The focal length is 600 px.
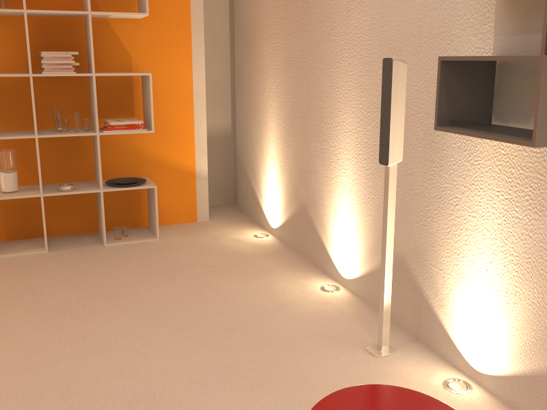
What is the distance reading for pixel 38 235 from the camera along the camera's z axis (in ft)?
14.8

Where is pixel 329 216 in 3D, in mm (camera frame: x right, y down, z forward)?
(341, 72, 3635)

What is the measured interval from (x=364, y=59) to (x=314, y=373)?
1596 mm

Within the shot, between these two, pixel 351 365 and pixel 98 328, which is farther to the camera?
pixel 98 328

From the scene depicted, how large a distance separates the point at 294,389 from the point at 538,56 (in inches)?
60.8

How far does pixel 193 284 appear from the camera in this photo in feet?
11.7

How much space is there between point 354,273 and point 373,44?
127 centimetres

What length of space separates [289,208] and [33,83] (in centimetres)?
203

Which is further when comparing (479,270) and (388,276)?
(388,276)

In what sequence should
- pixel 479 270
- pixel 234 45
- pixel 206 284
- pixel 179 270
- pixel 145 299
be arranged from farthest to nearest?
pixel 234 45 > pixel 179 270 > pixel 206 284 > pixel 145 299 > pixel 479 270

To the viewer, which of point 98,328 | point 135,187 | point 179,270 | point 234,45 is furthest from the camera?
point 234,45

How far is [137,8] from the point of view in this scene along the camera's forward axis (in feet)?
14.4

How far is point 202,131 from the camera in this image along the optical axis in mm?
4789

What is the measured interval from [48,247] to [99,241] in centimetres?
35

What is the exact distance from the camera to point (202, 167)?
485cm

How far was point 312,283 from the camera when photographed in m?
3.59

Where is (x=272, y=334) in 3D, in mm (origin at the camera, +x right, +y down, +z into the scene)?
(-6, 631, 2933)

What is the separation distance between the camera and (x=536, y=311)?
214cm

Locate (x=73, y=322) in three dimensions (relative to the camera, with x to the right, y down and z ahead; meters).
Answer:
(-1.02, 0.60, 3.07)

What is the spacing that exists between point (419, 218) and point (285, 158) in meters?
1.61

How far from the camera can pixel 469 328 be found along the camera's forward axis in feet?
8.18

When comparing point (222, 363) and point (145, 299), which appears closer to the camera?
point (222, 363)

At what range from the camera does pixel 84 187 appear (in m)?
4.30
